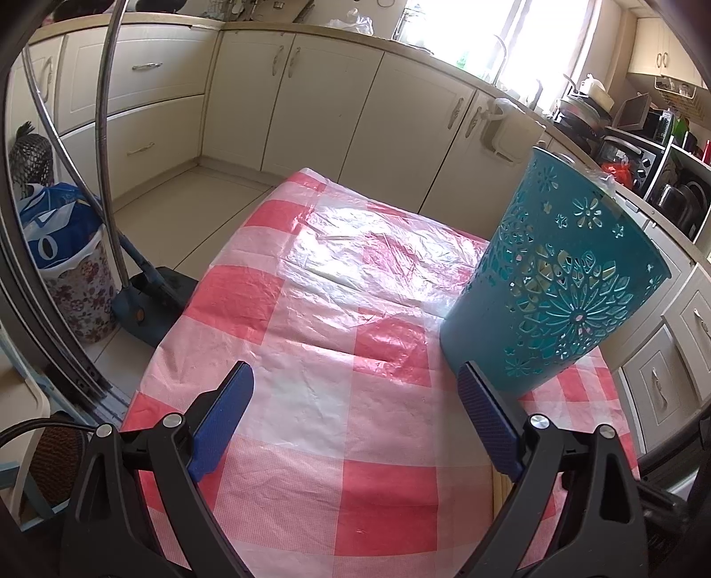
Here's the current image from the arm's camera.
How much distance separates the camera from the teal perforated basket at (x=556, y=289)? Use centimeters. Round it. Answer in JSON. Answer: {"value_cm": 11}
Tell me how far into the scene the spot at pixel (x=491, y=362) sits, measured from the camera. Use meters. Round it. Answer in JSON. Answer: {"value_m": 0.16}
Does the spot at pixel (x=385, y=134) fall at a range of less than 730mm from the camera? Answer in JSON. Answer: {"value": false}
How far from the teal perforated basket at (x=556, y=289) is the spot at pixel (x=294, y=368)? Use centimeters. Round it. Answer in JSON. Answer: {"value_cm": 15}
